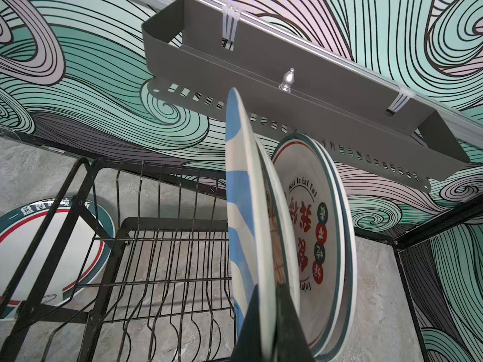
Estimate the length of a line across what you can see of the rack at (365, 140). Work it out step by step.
True size: about 38.9 cm
Opposite edges: (143, 34), (459, 144)
Size in pixels = sqrt((459 - 143)^2 + (144 - 34)^2) = 335 px
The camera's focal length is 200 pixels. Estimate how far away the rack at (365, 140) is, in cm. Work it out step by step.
Depth = focal length * true size / size in pixels = 200 * 38.9 / 335 = 23.2 cm
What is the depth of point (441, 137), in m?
0.30
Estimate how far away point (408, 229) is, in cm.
65.2
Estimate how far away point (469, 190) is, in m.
0.50
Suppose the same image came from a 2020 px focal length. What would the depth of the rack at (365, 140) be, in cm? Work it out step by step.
Depth = focal length * true size / size in pixels = 2020 * 38.9 / 335 = 234.6 cm
